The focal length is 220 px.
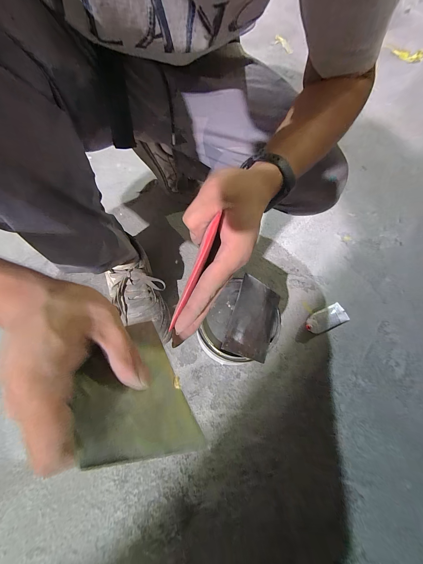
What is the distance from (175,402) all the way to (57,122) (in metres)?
0.253

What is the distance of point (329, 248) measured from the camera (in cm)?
57.6

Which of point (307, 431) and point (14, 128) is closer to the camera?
point (14, 128)

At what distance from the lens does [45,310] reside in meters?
0.139

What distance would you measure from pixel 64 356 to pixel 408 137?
1189 millimetres

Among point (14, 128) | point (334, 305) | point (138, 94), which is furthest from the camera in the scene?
point (334, 305)

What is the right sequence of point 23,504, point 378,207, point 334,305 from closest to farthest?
point 23,504
point 334,305
point 378,207

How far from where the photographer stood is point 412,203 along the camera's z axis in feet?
2.077

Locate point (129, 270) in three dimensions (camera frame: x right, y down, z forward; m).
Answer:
(-0.152, -0.021, 0.404)

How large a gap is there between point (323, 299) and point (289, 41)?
45.21 inches

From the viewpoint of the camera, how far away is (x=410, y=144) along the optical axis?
30.23 inches

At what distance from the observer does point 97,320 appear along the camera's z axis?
0.154 metres

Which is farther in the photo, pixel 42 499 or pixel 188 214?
pixel 42 499

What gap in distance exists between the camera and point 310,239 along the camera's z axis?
58.4 centimetres

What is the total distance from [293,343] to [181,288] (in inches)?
11.04

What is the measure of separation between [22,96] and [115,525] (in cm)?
55.2

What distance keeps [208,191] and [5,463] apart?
1.791 ft

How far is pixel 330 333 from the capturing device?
488 mm

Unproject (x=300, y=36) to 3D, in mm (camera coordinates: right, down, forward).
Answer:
(369, -1019, 899)

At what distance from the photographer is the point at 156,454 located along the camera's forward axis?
5.27 inches

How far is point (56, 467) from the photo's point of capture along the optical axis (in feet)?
0.370

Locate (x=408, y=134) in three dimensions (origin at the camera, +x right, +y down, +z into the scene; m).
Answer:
(0.728, -0.547, 0.801)

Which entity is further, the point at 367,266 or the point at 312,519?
the point at 367,266
